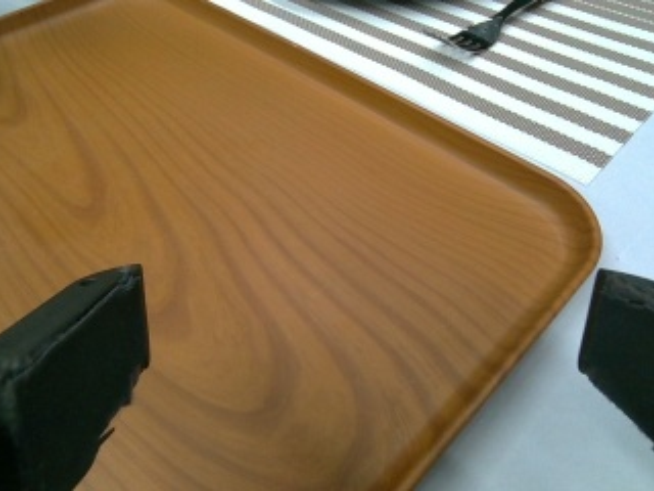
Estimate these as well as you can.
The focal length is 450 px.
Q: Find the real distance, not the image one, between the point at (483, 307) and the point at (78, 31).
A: 32.1 centimeters
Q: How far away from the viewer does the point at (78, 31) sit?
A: 30.5 centimeters
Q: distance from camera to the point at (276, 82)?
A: 25.3 centimeters
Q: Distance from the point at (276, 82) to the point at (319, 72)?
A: 2.5 centimeters
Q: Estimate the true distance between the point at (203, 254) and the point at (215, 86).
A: 12.0 centimeters
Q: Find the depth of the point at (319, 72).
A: 24.8 centimeters
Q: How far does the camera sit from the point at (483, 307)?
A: 16.0 centimeters
